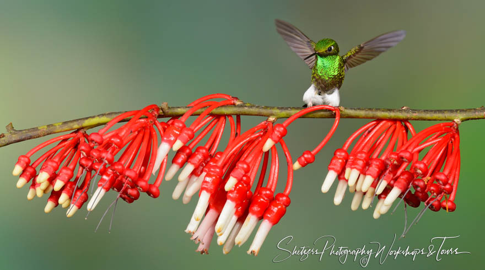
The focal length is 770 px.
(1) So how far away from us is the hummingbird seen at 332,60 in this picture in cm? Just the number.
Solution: 45.6
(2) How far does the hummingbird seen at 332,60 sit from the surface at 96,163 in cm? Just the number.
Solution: 16.8
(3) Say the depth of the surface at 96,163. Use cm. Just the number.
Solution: 35.4
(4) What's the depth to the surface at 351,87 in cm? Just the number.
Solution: 56.7
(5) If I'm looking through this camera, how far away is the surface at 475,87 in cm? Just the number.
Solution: 55.4
